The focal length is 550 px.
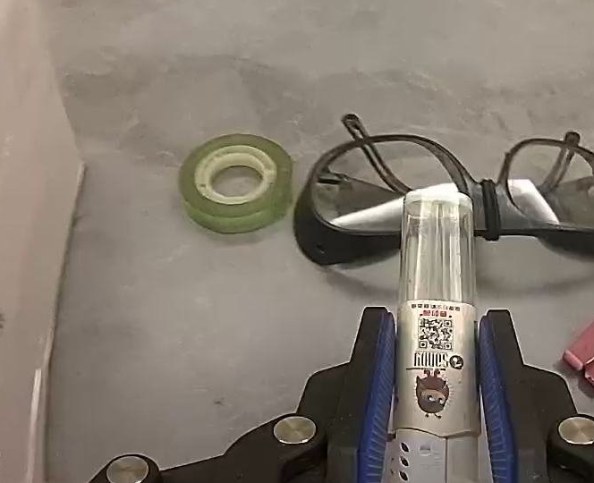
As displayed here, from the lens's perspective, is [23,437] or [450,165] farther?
[450,165]

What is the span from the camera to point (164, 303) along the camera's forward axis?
0.662 feet

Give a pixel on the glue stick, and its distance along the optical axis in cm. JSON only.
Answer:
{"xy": [436, 337], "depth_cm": 11.9}

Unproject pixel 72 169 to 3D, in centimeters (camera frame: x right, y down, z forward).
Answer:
(-9.8, -2.8, 22.1)

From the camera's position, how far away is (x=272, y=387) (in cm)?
18.1

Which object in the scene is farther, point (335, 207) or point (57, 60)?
point (57, 60)

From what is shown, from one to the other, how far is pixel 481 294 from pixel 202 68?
0.189 m

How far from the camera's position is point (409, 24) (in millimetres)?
319

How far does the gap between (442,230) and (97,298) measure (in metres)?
0.135

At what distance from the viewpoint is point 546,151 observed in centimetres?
22.3

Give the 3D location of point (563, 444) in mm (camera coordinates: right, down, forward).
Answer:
(38, 32, 72)

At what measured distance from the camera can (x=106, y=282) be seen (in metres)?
0.207

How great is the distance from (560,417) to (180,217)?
0.576ft

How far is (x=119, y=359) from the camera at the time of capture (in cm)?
18.8

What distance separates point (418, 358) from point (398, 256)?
0.325 ft

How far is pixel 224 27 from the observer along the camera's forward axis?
31.4 cm

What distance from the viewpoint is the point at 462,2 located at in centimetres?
33.9
